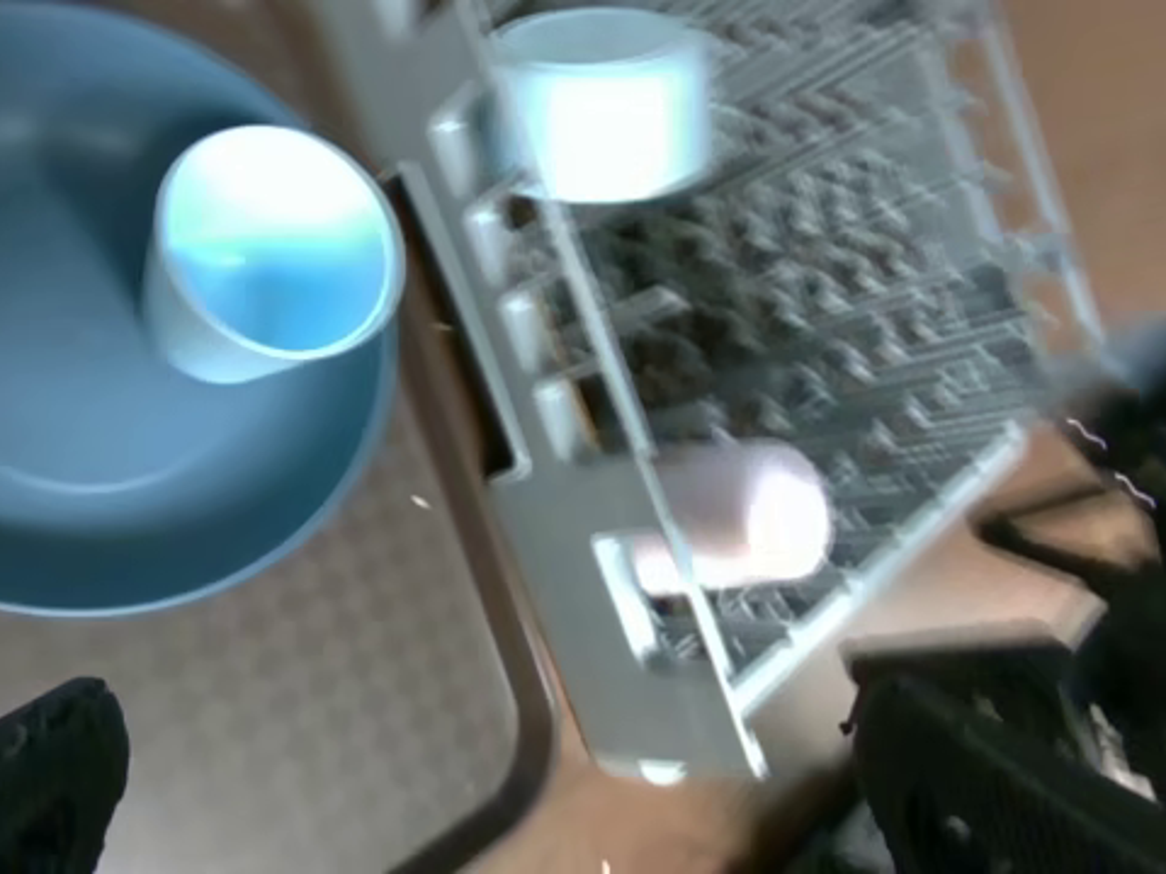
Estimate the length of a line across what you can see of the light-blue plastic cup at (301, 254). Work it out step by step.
Physical size ~ 7.9 cm
Opposite edges: (151, 254), (402, 254)
Apparent size = 402 - 151 = 251 px
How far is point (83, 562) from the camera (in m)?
0.26
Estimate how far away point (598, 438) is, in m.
0.33
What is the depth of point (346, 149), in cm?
35.9
